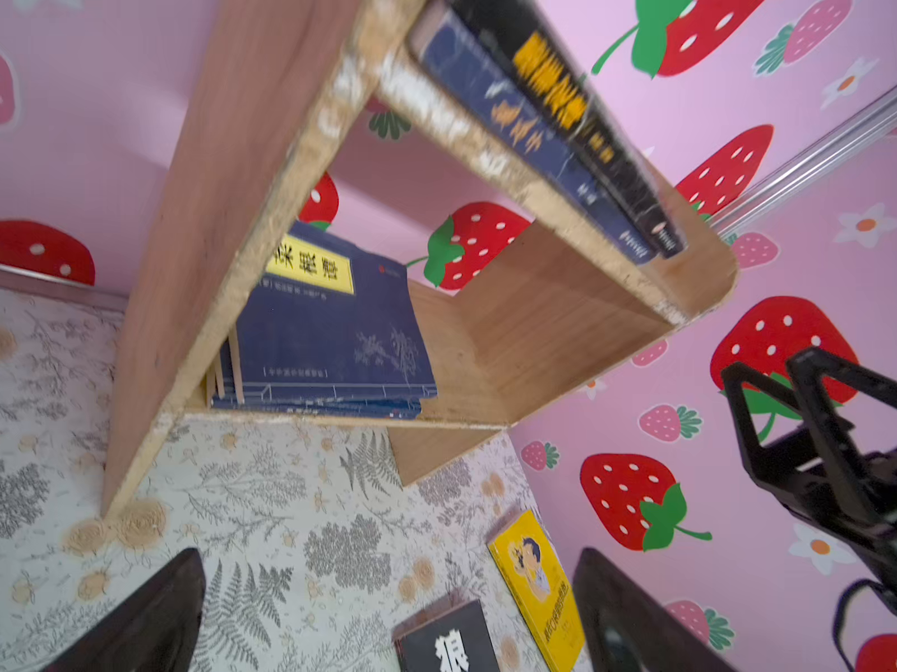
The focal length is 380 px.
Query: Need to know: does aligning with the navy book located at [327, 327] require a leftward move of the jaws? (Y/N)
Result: Y
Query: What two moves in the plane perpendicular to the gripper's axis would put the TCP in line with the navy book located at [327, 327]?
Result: left: 50 millimeters, down: 25 millimeters
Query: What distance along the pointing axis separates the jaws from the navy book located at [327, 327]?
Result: 192 millimeters
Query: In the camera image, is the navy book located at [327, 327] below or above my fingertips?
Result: above
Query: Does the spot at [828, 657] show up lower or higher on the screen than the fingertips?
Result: lower
